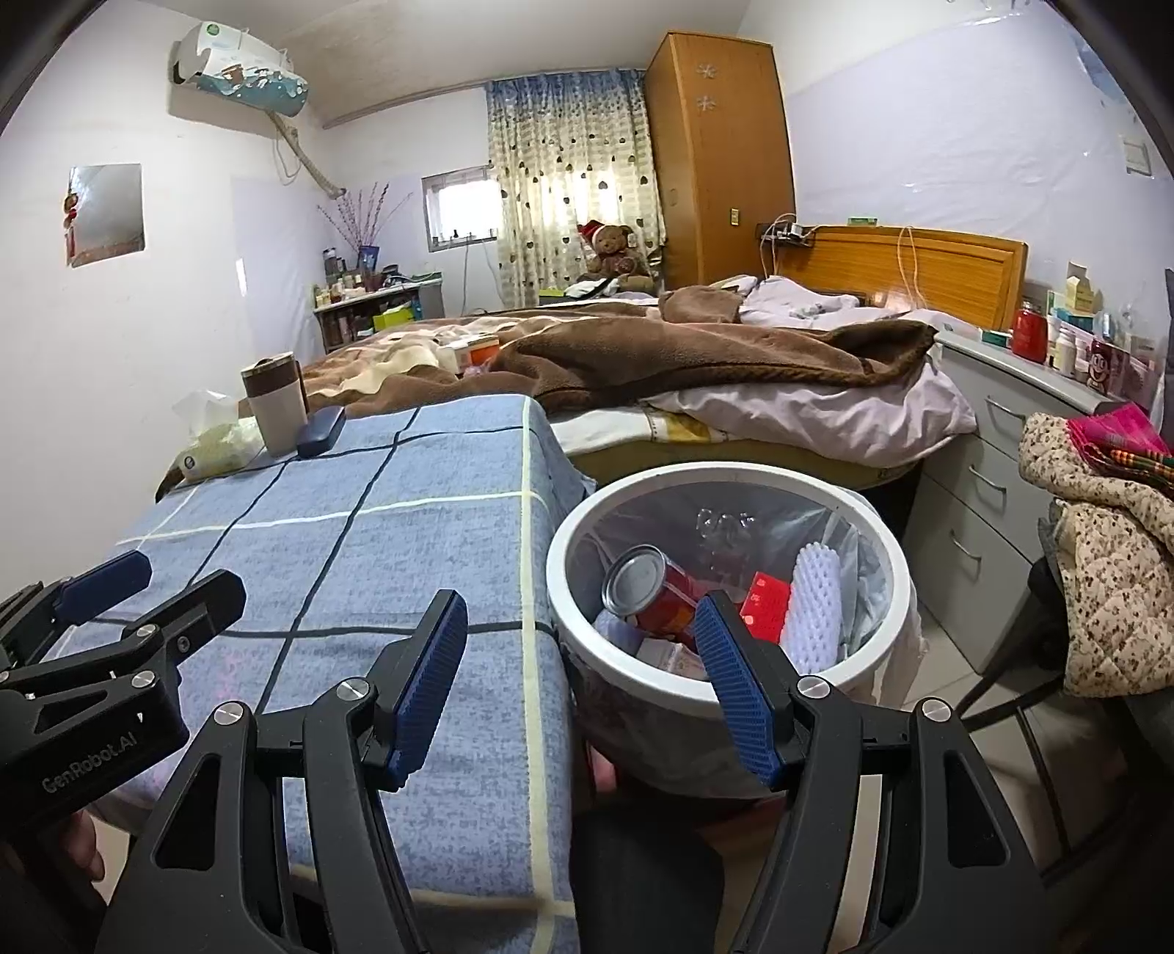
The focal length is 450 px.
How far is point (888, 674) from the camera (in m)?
0.216
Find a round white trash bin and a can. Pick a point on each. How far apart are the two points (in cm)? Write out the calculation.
Round white trash bin: at (658, 723), depth ~ 21.1 cm
Can: at (646, 588), depth ~ 26.8 cm
Difference in the image plane ~ 6.2 cm
Depth difference = 26.8 - 21.1 = 5.7 cm
Distance = sqrt(difference in the image plane**2 + depth difference**2) = sqrt(6.2**2 + 5.7**2) = 8.4 cm
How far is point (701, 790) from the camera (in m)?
0.226
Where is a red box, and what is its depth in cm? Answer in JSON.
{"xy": [764, 610], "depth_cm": 27.6}
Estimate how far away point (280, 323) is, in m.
1.854
